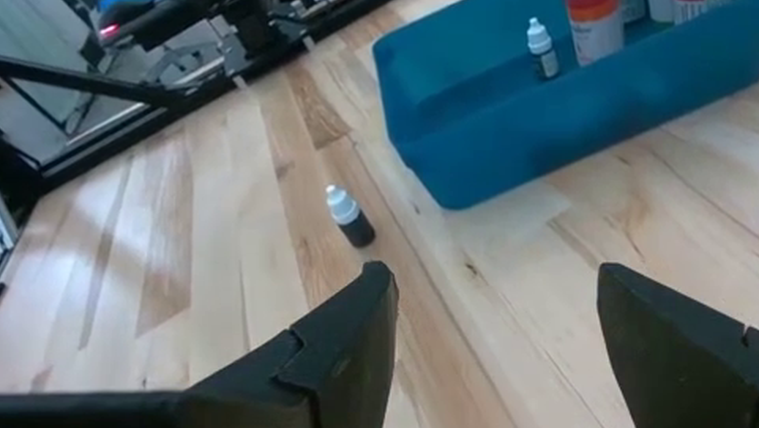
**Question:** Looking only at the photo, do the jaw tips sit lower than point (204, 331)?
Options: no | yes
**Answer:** no

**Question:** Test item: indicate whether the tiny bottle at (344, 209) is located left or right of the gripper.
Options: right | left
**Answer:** left

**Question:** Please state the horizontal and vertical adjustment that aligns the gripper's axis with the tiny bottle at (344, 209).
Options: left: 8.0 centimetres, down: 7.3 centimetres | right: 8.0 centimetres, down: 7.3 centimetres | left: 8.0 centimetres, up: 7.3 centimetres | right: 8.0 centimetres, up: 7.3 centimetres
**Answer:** left: 8.0 centimetres, down: 7.3 centimetres

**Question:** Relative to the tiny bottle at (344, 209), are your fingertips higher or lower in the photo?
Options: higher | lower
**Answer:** lower

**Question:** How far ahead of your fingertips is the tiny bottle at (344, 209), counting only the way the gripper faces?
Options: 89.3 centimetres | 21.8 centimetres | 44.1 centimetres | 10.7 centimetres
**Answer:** 21.8 centimetres

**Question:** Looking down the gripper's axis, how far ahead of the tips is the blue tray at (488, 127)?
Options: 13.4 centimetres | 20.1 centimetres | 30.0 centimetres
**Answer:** 20.1 centimetres

